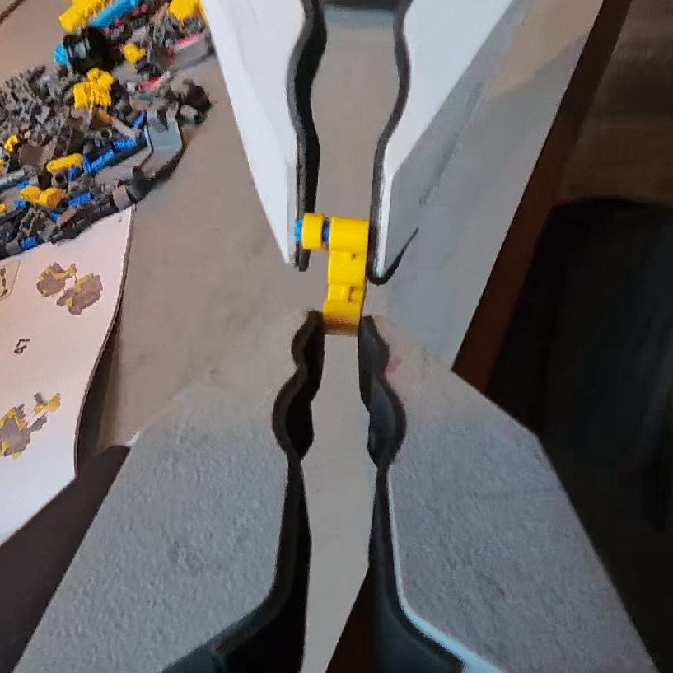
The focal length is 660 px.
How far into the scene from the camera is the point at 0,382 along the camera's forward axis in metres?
0.294

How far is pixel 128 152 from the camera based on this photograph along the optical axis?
395mm

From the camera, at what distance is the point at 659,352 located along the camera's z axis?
29.3 centimetres

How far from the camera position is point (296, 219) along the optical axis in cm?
14.7

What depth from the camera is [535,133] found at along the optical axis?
0.272m
